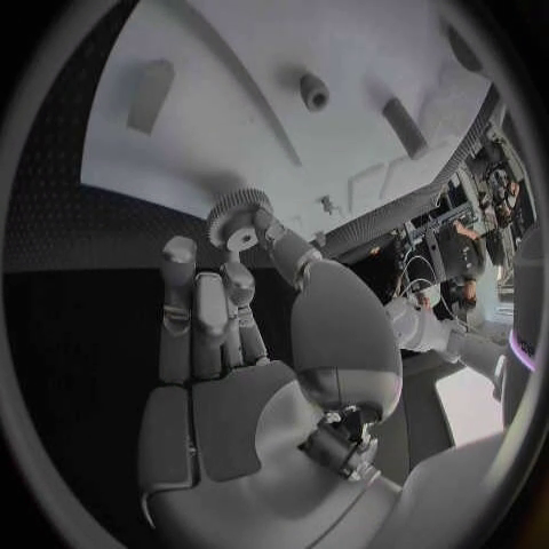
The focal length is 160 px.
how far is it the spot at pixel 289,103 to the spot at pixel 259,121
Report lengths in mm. Around 26 mm.
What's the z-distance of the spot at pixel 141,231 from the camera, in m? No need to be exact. That's 0.13 m.
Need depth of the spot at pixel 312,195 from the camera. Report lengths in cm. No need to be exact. Approximately 18 cm.
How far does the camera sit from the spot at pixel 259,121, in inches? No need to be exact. It's 3 in away.
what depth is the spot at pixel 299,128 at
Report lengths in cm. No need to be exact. Around 8 cm.
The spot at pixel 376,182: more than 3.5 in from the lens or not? Yes.
